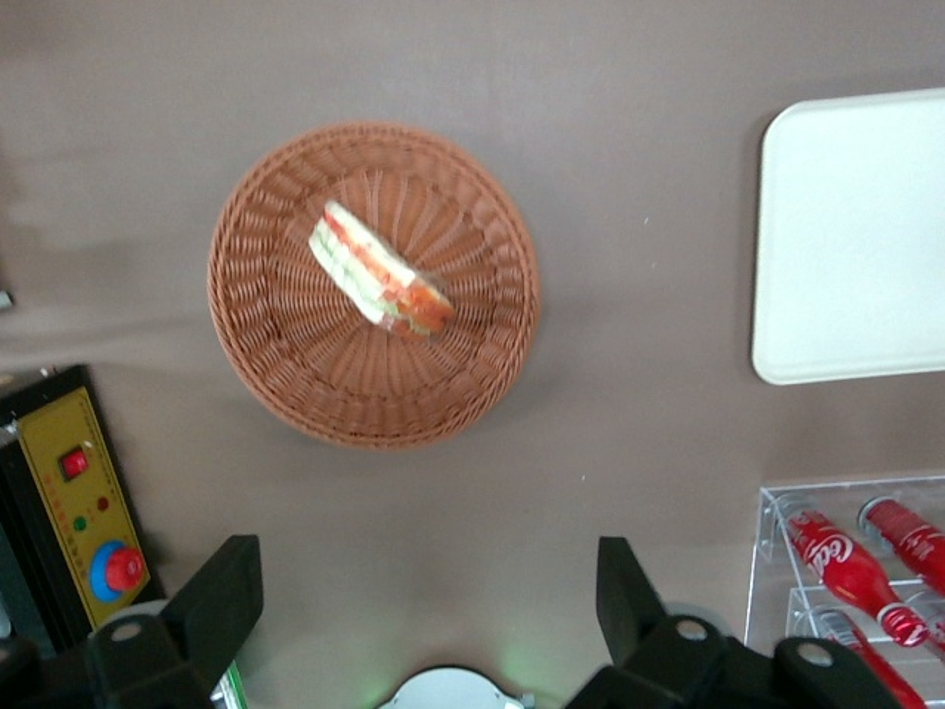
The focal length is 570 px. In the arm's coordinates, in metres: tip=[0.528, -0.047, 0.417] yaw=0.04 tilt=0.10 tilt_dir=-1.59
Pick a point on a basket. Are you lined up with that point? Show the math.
Basket: at (349, 383)
Spot straight below the gripper: (463, 306)
Offset right in the image ≈ -0.116 m
Offset up in the image ≈ -0.076 m
Image right, in the arm's axes = (cos(yaw), sin(yaw)) = (cos(0.04), sin(0.04)) = (0.999, 0.040)
Image up, in the arm's axes = (-sin(yaw), cos(yaw)) = (-0.040, 0.999)
Move = offset right · image right + offset up · image up = -0.116 · (0.999, 0.040) + (-0.076) · (-0.040, 0.999) = (-0.113, -0.081) m
Target = tip + move = (0.528, -0.047) + (-0.113, -0.081) = (0.415, -0.128) m
Length of the move = √((-0.113)² + (-0.081)²) = 0.139 m
Lined up (within 0.02 m)? 0.139 ≥ 0.02, so no
